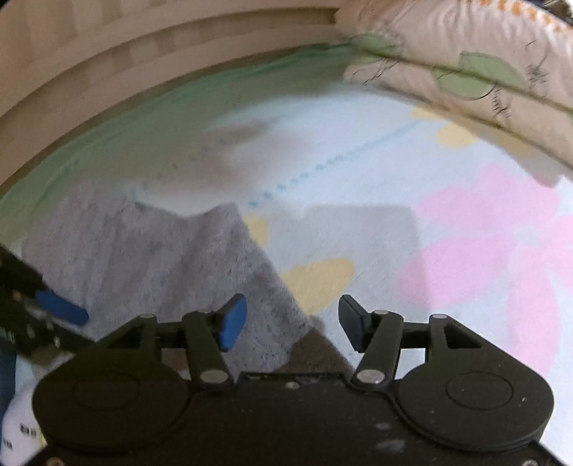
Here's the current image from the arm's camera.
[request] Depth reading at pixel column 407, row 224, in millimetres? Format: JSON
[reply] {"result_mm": 226}
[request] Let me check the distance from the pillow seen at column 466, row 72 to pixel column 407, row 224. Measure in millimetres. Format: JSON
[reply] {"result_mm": 380}
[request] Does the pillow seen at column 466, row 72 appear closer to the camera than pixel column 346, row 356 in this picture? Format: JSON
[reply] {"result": false}
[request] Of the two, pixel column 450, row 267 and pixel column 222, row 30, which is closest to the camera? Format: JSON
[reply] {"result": "pixel column 450, row 267"}
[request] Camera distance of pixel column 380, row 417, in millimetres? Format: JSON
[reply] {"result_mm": 43}
